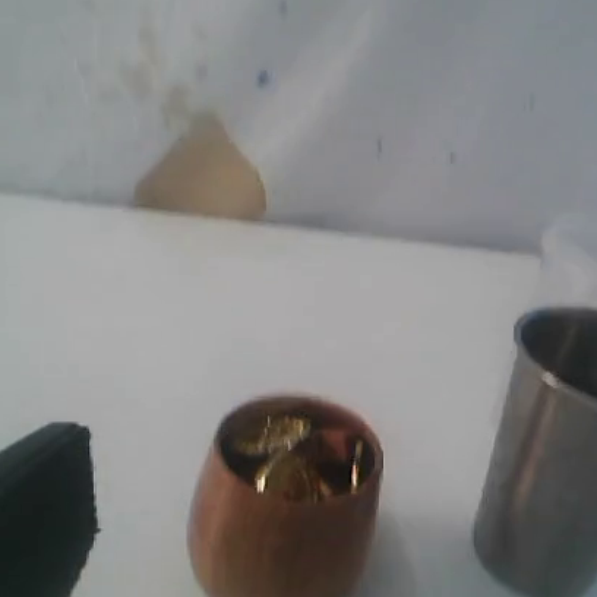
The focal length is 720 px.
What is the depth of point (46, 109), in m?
0.593
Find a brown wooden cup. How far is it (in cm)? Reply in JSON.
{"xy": [286, 509], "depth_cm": 25.1}
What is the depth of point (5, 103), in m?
0.586
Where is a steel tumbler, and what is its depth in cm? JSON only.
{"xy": [584, 452], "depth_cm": 28.1}
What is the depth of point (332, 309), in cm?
54.5
